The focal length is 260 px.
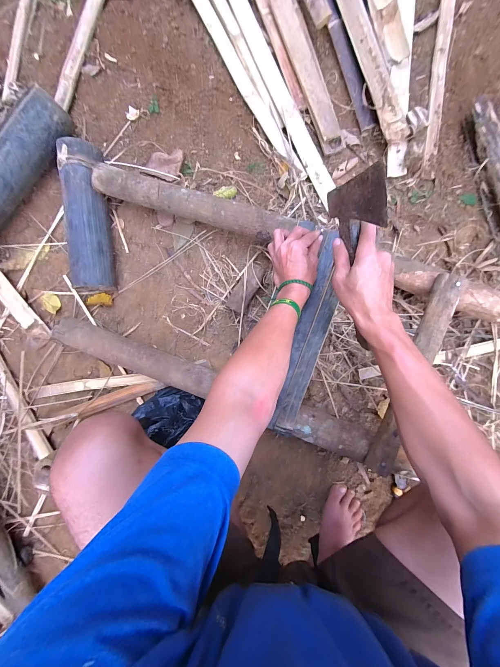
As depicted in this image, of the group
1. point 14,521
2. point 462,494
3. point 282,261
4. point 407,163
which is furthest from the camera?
point 14,521

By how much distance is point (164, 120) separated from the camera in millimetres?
624

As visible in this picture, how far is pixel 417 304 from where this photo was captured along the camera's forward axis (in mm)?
593

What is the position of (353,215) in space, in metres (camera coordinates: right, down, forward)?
(0.135, -0.154, 0.339)

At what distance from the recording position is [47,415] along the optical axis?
2.184 ft

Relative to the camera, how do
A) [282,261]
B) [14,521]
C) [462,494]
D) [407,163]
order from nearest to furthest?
1. [462,494]
2. [282,261]
3. [407,163]
4. [14,521]

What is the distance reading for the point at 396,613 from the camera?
33.3cm

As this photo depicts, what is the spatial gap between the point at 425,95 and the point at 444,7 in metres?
0.186

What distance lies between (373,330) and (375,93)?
1.919 feet

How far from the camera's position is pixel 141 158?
2.076 feet

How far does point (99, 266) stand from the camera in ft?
1.901

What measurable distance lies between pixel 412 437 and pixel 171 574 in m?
0.281

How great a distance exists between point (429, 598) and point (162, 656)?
1.129 feet

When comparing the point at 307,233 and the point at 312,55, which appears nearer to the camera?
the point at 307,233

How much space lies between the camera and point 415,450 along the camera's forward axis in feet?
0.995

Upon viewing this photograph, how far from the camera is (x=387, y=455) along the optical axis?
468 millimetres

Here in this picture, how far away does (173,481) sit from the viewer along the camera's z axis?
216mm

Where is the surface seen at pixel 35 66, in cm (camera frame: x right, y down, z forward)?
(-51.1, -63.5, 61.6)

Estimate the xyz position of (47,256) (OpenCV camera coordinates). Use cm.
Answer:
(-50.7, -19.2, 64.7)

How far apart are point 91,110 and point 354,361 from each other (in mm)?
873

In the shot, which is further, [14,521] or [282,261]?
[14,521]

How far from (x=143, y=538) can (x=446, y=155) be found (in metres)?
0.867

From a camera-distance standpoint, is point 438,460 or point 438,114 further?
point 438,114
